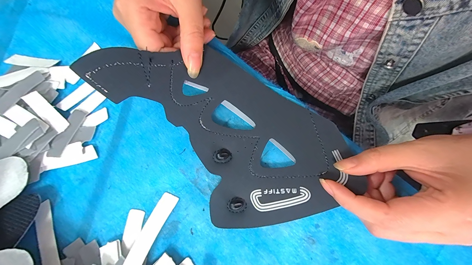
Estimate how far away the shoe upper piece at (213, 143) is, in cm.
16.2
